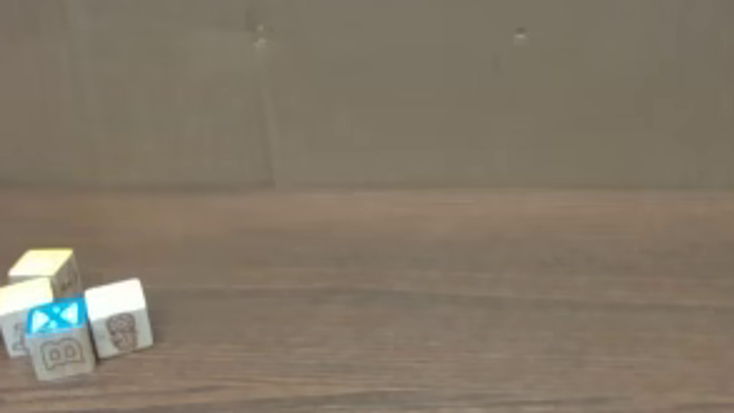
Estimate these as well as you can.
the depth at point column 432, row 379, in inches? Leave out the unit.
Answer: 16.4
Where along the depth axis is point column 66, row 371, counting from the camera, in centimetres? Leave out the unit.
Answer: 43.5
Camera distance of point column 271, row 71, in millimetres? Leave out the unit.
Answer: 618
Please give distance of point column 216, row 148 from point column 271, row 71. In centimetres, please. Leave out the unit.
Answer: 8.1
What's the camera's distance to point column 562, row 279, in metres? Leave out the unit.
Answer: 0.496
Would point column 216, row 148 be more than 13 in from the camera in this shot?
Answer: yes
